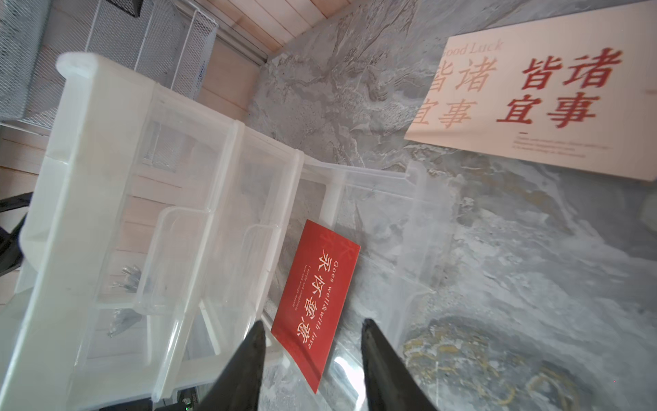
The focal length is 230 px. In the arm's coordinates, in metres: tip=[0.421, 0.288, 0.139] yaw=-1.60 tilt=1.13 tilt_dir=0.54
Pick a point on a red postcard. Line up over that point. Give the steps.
Red postcard: at (317, 302)
Spot straight below the gripper: (316, 333)
Offset right in the image ≈ -0.129 m
Offset up in the image ≈ 0.014 m
Image right, in the arm's axes = (cos(yaw), sin(yaw)) = (cos(-1.60), sin(-1.60)) = (-0.029, -1.000)
Image up, in the arm's axes = (-sin(yaw), cos(yaw)) = (1.000, -0.029)
Move = offset right × image right + offset up × image up = -0.129 × (-0.029, -1.000) + 0.014 × (1.000, -0.029) = (0.018, 0.129) m
New position = tip + move = (0.421, 0.288) + (0.018, 0.129) = (0.439, 0.417) m
Length of the move = √(0.018² + 0.129²) = 0.130 m
Lined up before moving (within 0.02 m)? 0.130 ≥ 0.02, so no
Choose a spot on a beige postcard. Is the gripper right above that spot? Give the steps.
Beige postcard: at (554, 96)
Spot straight below the gripper: (316, 333)
Offset right in the image ≈ 0.097 m
Offset up in the image ≈ 0.126 m
Image right, in the arm's axes = (cos(yaw), sin(yaw)) = (cos(-1.60), sin(-1.60)) = (-0.029, -1.000)
Image up, in the arm's axes = (-sin(yaw), cos(yaw)) = (1.000, -0.029)
Move = offset right × image right + offset up × image up = 0.097 × (-0.029, -1.000) + 0.126 × (1.000, -0.029) = (0.123, -0.101) m
New position = tip + move = (0.421, 0.288) + (0.123, -0.101) = (0.544, 0.187) m
Length of the move = √(0.123² + (-0.101)²) = 0.159 m
Lined up (within 0.02 m)? 0.159 ≥ 0.02, so no
